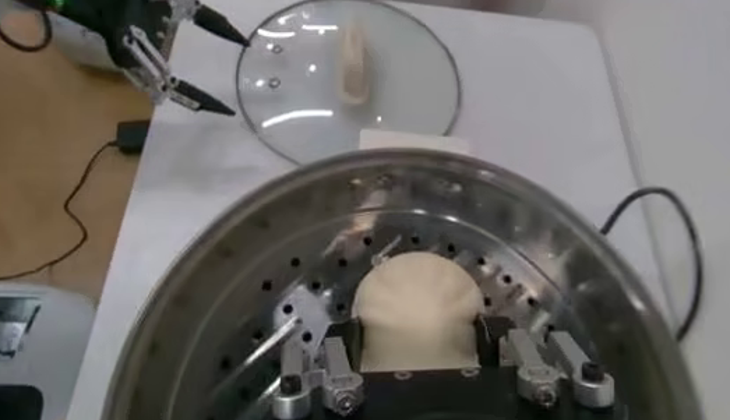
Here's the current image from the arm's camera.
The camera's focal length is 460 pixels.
<question>Based on this photo, what's the distance between the spot at column 695, row 62 and the spot at column 129, row 3? Use centimeters. Roughly is fine.</question>
<answer>58</answer>
<question>Along the optical axis, what's the offset from the spot at column 214, row 270 to the spot at column 341, row 4? Use centimeters. Roughly is fine.</question>
<answer>36</answer>
<question>Please estimate how far the spot at column 341, row 4 lies from the spot at column 32, row 242. Use centimeters. Roughly is fine.</question>
<answer>108</answer>
<question>Which is farther from the spot the photo was taken from, the spot at column 32, row 242 or the spot at column 574, row 212?</question>
<answer>spot at column 32, row 242</answer>
